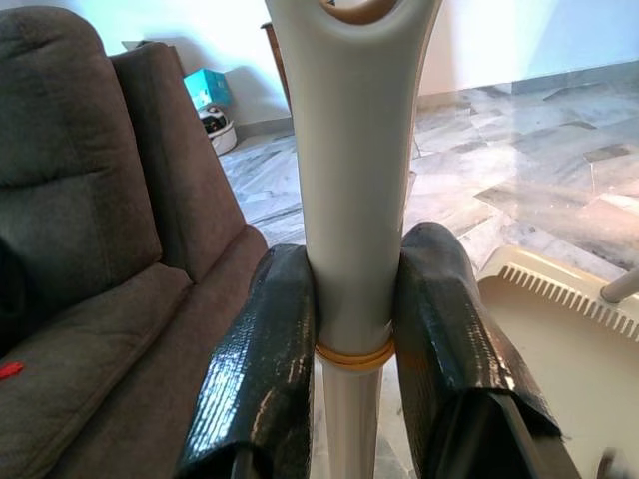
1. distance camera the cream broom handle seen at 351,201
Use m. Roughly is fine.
About 0.07 m
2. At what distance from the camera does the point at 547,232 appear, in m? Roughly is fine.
About 1.19 m
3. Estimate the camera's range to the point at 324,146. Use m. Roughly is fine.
About 0.07 m
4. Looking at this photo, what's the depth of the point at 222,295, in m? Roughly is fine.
About 0.72 m
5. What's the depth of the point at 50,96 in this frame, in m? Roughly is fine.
About 0.50 m
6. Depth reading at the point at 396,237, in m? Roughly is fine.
About 0.08 m
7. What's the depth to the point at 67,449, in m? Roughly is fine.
About 0.46 m
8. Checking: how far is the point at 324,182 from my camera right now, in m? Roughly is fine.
About 0.07 m
